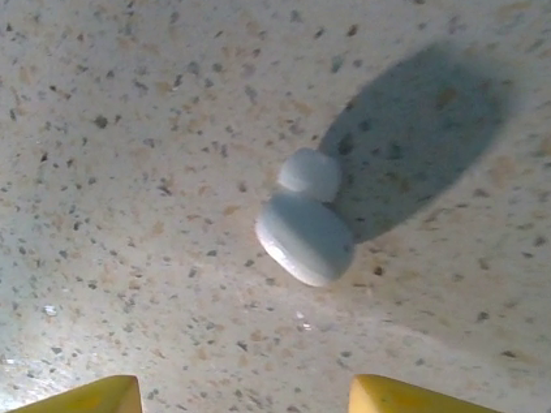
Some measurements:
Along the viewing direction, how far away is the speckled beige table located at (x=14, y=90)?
Looks like 13.5 cm.
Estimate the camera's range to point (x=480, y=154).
It's roughly 9.8 cm from the lens.
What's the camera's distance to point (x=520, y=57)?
It's 9.3 cm away.
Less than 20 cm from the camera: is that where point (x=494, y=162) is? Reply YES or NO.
YES.
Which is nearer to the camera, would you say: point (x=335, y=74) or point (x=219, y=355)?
That would be point (x=335, y=74).
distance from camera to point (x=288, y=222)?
Its depth is about 10.2 cm.
